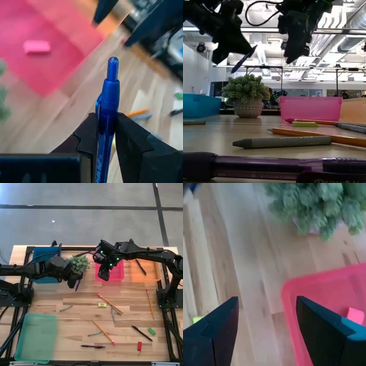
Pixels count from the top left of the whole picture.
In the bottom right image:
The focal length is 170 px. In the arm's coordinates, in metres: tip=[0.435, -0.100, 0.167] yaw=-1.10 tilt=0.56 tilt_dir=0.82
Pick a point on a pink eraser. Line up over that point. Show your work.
Pink eraser: pixel (353, 315)
Spot straight below the gripper: (281, 302)
Gap right in the image: about 0.108 m
Gap up in the image: about -0.020 m
Image right, in the arm's axes = (cos(yaw), sin(yaw)) = (cos(-1.10), sin(-1.10)) = (0.454, -0.891)
Image up, in the arm's axes = (-sin(yaw), cos(yaw)) = (0.891, 0.454)
Move = gap right * image right + gap up * image up = 0.108 * (0.454, -0.891) + (-0.020) * (0.891, 0.454) = (0.031, -0.105) m
Target = tip + move = (0.435, -0.100) + (0.031, -0.105) = (0.466, -0.205) m
Distance to move = sqrt(0.031^2 + (-0.105)^2) = 0.109 m
Already lined up (within 0.02 m)? 0.109 >= 0.02, so no
